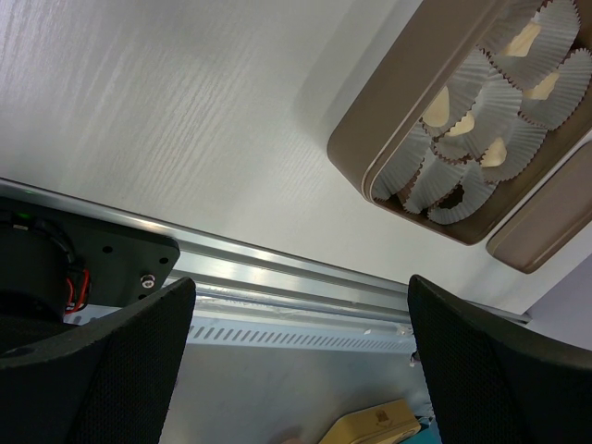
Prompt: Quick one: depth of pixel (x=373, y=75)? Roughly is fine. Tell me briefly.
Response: Maybe 250 mm.

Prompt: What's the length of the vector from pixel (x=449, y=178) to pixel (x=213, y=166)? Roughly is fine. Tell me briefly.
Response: I get 197 mm.

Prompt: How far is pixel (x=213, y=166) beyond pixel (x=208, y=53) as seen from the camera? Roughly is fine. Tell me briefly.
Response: 46 mm.

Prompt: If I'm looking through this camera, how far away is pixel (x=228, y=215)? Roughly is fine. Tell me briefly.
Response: Maybe 283 mm.

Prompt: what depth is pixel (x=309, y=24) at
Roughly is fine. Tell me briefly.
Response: It's 216 mm away.

